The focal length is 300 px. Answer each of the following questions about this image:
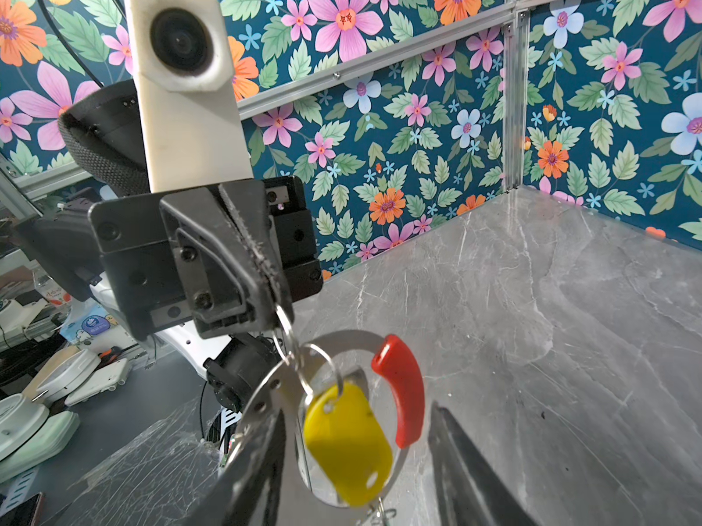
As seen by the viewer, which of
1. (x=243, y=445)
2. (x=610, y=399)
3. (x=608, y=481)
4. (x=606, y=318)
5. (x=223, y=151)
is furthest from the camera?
(x=606, y=318)

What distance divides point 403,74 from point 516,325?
1.735 ft

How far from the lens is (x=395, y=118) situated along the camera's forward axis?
2.213 ft

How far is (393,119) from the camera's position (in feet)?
2.211

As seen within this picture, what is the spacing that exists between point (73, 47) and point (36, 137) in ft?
0.498

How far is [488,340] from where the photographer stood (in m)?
0.478

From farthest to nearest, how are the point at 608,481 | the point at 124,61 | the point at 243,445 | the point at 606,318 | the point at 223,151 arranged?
1. the point at 124,61
2. the point at 606,318
3. the point at 608,481
4. the point at 223,151
5. the point at 243,445

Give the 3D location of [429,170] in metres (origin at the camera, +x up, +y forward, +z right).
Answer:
(0.227, 0.761, 0.205)

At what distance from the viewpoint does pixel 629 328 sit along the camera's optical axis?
42.7 centimetres

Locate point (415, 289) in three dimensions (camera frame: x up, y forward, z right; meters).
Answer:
(-0.050, 0.611, 0.135)

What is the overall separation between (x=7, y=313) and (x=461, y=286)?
1.316 m

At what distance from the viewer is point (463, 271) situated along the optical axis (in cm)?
60.8

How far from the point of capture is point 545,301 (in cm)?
50.2

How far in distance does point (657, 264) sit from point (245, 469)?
2.265ft

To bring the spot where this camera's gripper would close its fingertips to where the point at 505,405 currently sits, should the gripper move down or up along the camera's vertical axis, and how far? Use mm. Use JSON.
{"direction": "down", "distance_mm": 132}

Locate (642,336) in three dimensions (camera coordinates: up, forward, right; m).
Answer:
(-0.098, 0.412, 0.412)

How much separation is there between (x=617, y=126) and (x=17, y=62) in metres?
1.019

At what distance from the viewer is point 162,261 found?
0.451 feet

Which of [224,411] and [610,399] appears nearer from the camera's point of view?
[610,399]

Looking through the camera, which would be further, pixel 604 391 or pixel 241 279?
pixel 604 391

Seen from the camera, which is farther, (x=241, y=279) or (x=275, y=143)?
(x=275, y=143)

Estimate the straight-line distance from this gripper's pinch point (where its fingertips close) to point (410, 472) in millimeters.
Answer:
345

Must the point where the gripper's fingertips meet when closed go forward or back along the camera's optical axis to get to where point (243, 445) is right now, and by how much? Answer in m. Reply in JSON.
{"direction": "back", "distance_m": 0.018}

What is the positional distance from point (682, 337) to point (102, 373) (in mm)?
1018

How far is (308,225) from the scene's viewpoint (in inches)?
6.94

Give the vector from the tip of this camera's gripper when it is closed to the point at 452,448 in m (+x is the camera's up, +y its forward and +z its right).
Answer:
(0.006, -0.024, 0.023)

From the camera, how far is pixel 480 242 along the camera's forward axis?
0.663 metres
